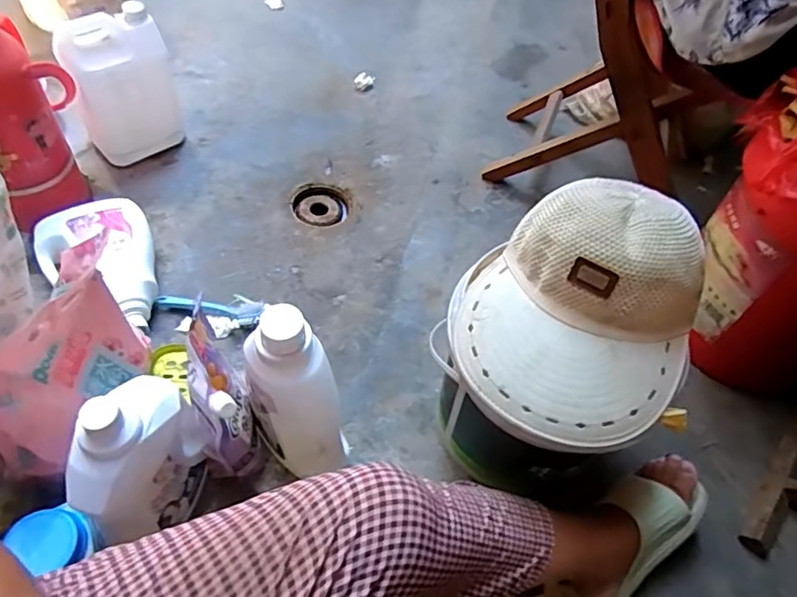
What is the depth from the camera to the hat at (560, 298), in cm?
56.5
